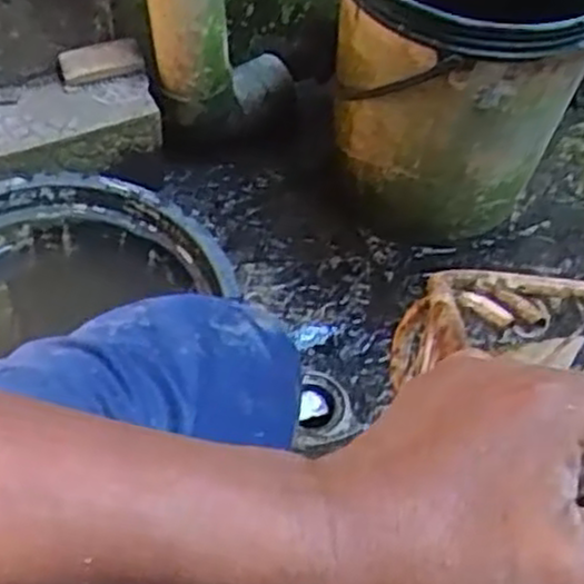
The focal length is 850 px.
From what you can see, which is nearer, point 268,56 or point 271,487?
point 271,487

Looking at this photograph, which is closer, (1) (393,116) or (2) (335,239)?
(1) (393,116)

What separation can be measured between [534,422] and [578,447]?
15 millimetres

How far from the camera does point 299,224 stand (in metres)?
1.071

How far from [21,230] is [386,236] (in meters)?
0.442

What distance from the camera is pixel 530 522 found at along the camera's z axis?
0.253m

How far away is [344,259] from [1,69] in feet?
1.551

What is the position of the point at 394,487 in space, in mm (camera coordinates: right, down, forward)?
(32, 61, 272)

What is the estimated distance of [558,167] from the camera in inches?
45.22

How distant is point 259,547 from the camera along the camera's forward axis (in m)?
0.256

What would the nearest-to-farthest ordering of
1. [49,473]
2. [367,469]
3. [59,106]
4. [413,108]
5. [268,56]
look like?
[49,473], [367,469], [413,108], [59,106], [268,56]

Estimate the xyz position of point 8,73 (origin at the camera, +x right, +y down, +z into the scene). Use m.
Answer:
(-0.338, -0.260, 0.983)

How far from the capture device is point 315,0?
1.102 meters

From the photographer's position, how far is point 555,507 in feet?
0.836

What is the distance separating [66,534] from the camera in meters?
0.246

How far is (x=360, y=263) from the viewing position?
3.449 ft

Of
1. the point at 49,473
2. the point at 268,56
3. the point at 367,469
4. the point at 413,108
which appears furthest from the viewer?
the point at 268,56

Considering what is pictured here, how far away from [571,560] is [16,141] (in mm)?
842

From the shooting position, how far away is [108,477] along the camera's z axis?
25.2cm

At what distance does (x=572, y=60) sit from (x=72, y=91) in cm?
55.9

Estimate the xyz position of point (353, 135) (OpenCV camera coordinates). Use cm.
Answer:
(6.9, -17.8, 95.7)

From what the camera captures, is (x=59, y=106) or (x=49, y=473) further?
(x=59, y=106)

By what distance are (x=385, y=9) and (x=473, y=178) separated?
0.232m
